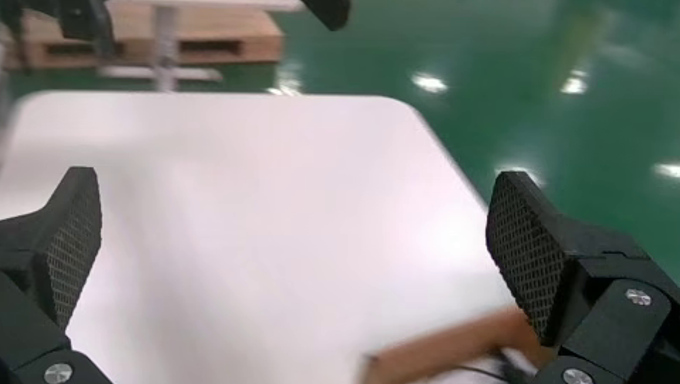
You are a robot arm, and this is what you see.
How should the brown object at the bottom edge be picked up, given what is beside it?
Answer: Grip it slowly and keep the fingers clear of the thin black cable next to it.
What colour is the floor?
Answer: Shiny green
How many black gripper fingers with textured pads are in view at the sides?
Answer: Two
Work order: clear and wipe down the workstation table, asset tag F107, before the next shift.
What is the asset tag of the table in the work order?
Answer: The table's asset tag is F107.
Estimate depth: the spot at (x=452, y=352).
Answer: 55.2 cm
